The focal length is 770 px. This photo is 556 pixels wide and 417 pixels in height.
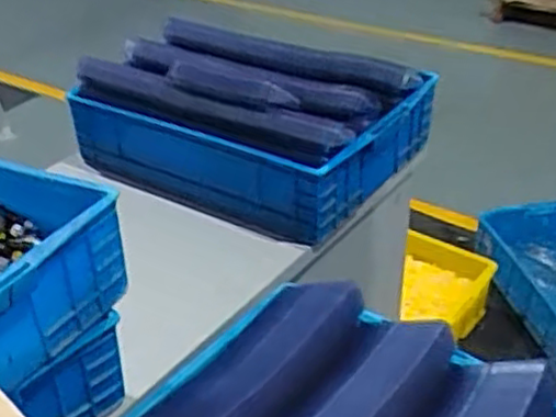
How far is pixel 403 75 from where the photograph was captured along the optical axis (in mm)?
1298

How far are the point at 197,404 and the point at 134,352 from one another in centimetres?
52.7

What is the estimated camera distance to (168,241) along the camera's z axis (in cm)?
125.9

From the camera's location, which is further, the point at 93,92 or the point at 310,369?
the point at 93,92

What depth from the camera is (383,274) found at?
58.89 inches

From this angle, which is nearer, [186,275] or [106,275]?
[106,275]

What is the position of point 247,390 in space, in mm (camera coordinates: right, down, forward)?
(-32, 187, 786)

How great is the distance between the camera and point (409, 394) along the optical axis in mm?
774

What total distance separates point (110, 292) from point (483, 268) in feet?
4.27

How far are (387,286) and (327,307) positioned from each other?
678mm

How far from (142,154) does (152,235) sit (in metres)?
0.14

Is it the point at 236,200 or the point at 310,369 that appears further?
the point at 236,200

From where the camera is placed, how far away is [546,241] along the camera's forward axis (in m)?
2.30

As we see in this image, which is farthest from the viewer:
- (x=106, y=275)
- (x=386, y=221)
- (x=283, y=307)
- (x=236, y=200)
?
(x=386, y=221)

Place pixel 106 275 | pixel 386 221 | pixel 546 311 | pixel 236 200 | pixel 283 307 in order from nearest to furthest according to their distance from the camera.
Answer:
pixel 106 275 → pixel 283 307 → pixel 236 200 → pixel 386 221 → pixel 546 311

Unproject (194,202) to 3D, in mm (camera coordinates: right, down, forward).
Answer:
(-131, -9, 1198)

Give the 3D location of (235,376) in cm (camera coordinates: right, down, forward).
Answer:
(-4.6, 17.9, 81.1)

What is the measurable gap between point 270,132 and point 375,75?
27.2cm

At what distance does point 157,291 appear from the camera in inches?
50.97

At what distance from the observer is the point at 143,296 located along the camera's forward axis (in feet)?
4.24

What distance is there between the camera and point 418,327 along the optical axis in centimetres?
84.5

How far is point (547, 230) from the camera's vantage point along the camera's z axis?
2268mm

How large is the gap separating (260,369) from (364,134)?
43.3 centimetres
